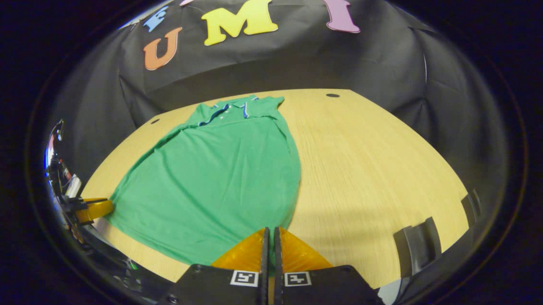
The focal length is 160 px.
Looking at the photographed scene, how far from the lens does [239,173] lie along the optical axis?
0.790 feet

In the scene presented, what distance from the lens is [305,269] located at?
0.226 feet

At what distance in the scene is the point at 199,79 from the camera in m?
0.614

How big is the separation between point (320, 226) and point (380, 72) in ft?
2.516

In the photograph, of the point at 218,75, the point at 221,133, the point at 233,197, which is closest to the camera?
the point at 233,197

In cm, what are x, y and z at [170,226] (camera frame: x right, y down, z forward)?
(-15.1, 11.9, 16.4)

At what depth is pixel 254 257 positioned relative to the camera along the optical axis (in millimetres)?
86

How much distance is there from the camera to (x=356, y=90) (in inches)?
23.53

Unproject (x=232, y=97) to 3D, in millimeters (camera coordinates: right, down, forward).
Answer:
(-178, -289, 654)

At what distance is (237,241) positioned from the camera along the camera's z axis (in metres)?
0.147

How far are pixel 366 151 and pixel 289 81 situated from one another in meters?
0.535

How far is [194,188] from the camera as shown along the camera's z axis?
22.3 cm

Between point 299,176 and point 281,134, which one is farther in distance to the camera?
point 281,134

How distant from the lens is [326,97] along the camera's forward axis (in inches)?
20.12

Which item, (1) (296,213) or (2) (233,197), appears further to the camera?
(2) (233,197)

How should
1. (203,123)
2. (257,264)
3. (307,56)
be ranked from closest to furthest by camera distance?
(257,264), (203,123), (307,56)

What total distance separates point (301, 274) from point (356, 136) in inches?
11.76

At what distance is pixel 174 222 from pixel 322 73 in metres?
0.754

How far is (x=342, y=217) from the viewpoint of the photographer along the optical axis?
0.496 feet

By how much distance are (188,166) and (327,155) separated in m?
0.260

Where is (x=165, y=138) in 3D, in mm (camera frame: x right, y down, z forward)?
(-314, -56, 378)

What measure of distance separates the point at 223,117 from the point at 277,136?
21.8cm

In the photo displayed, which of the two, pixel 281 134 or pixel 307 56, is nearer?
pixel 281 134
